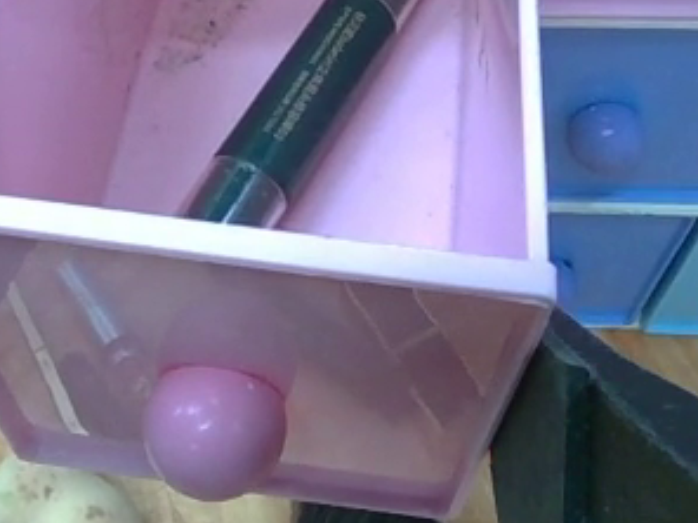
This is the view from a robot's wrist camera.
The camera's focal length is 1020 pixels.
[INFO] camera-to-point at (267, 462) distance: 13.2 cm.
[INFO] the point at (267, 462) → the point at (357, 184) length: 7.0 cm.
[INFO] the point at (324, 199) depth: 18.6 cm.
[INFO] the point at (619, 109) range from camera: 26.9 cm.
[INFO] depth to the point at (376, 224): 18.3 cm.
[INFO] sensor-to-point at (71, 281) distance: 11.3 cm.
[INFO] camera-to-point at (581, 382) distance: 10.5 cm.
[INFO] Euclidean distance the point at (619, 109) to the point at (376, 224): 11.3 cm.
